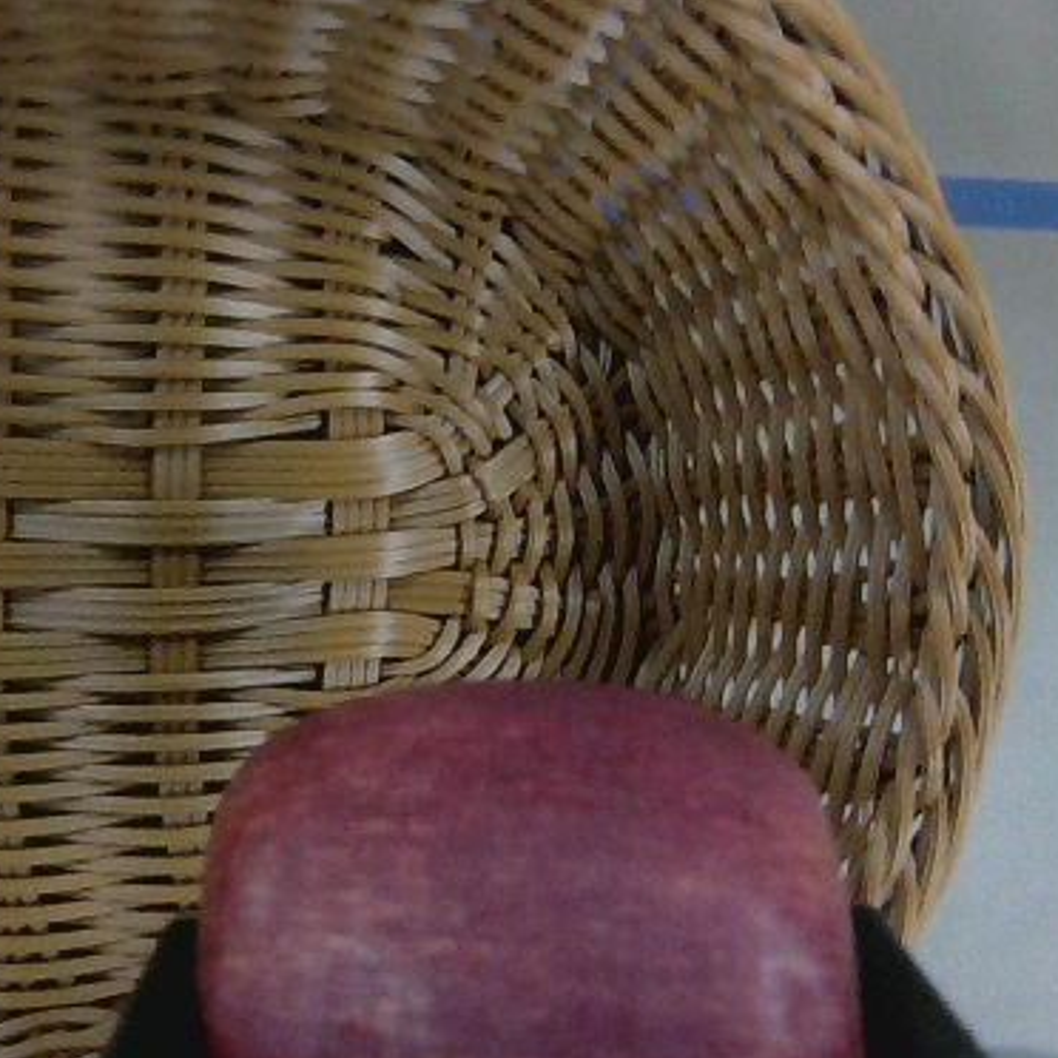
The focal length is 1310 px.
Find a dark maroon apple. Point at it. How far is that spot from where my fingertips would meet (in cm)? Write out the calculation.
Where the fingertips would meet: pixel (518, 980), depth ≈ 16.0 cm
Dark maroon apple: pixel (530, 922), depth ≈ 12.3 cm
Forward = object depth - fingertip depth = 12.3 - 16.0 = -3.7 cm
Right of the fingertips ≈ -0.1 cm
Down from the fingertips ≈ -1.9 cm
Distance = √(forward² + right² + down²) = √((-3.7)² + (-0.1)² + (-1.9)²) = 4.2 cm
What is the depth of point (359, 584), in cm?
24.6
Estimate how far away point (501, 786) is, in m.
0.131
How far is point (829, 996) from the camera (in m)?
0.127
